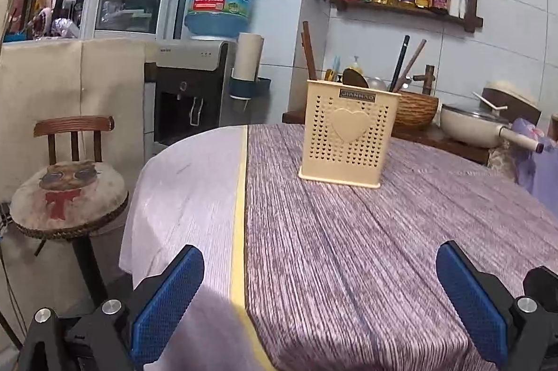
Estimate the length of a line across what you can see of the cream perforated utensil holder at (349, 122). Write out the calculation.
Real size ≈ 12.9 cm
Edges: (305, 128), (389, 140)
Size in pixels = √((389 - 305)² + (140 - 128)²) = 85 px
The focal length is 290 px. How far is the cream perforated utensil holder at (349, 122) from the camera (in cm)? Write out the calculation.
Distance = focal length × real size / size in pixels = 290 × 12.9 / 85 = 44.0 cm
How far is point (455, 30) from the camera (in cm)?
122.0
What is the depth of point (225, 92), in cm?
95.0
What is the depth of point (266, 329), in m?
0.18
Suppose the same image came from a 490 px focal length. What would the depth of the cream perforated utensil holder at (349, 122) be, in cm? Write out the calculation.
Distance = focal length × real size / size in pixels = 490 × 12.9 / 85 = 74.4 cm
